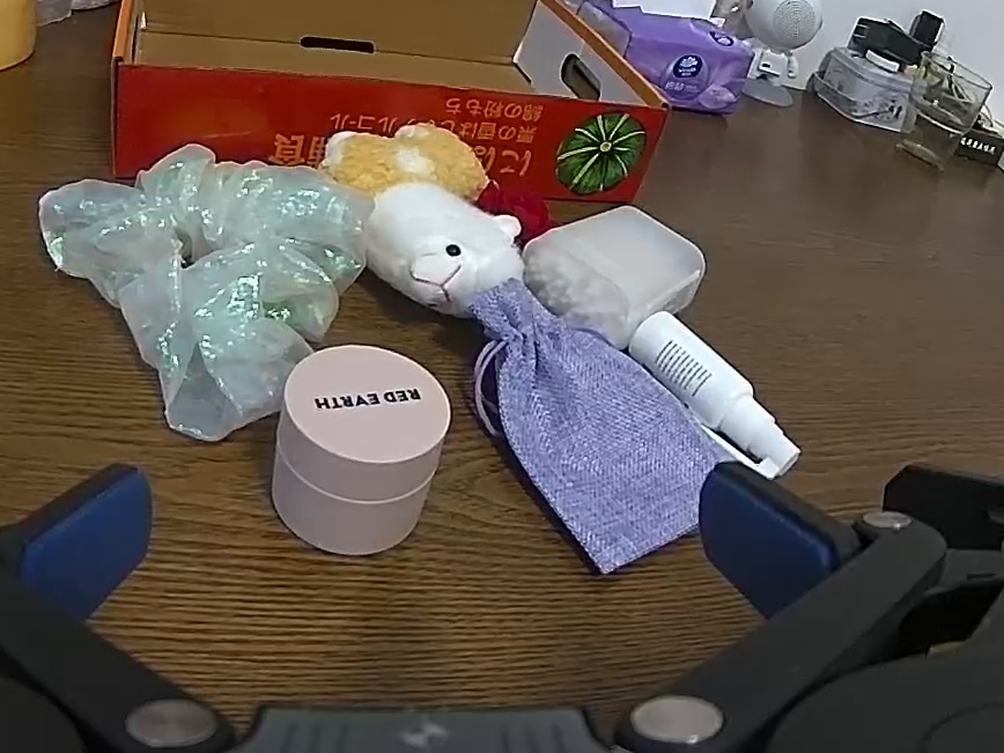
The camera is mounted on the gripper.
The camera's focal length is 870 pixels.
### How far are the purple drawstring pouch located at column 618, row 460 and the red cardboard box located at column 374, row 37 from each other in cm? Just the number.
44.5

### What is the length of the purple drawstring pouch located at column 618, row 460 at its widest or tallest, whichever is longer in cm? Just the number.
13.0

### Can you see whether the purple drawstring pouch located at column 618, row 460 or the red cardboard box located at column 374, row 37 is farther from the camera?
red cardboard box

